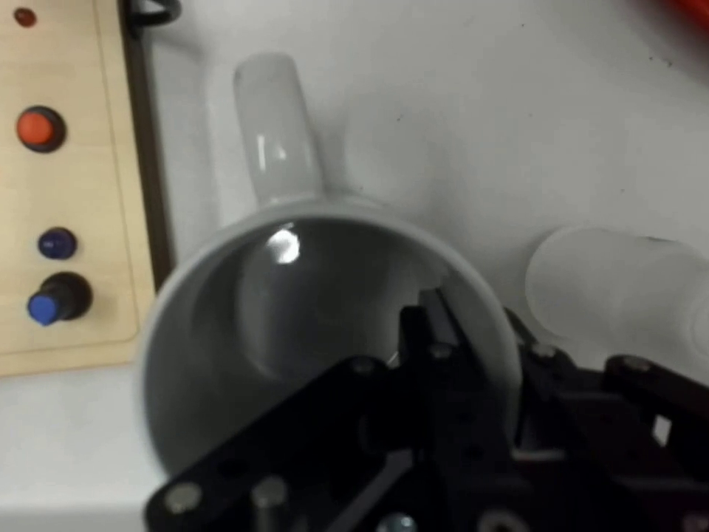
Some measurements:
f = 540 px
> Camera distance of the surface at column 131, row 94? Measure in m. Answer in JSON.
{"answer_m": 0.171}
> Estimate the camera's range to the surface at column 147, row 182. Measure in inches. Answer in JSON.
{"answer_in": 7.0}
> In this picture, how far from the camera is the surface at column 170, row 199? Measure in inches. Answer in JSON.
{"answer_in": 7.8}
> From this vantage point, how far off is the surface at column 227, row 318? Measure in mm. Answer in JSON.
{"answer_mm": 180}
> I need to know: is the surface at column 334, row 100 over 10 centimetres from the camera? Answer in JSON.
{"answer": true}
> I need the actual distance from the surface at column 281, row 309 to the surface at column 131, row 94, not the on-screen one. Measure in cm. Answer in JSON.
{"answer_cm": 8.5}
